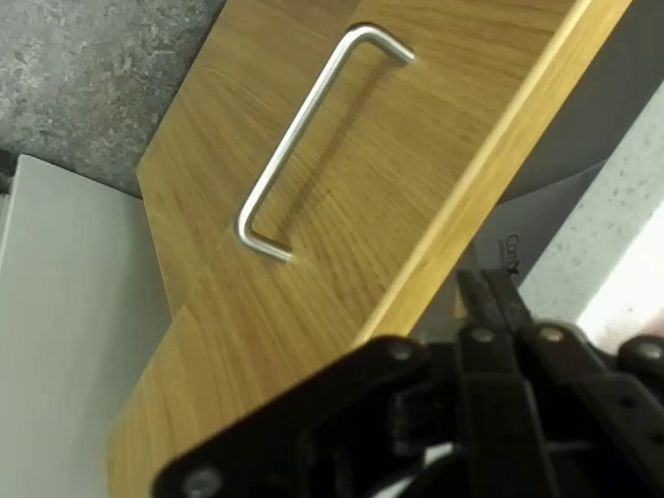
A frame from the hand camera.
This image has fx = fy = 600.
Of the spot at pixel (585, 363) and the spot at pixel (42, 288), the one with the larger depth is the spot at pixel (42, 288).
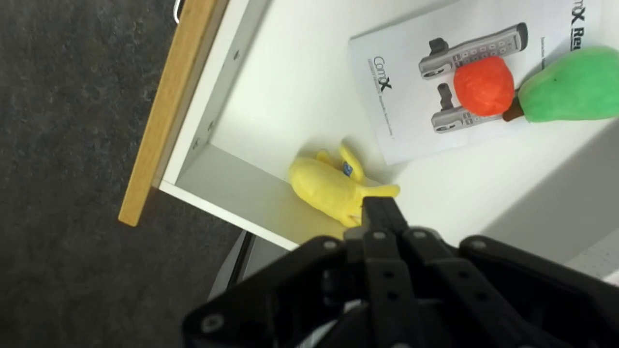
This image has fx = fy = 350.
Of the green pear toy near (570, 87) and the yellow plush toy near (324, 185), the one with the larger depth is the yellow plush toy.
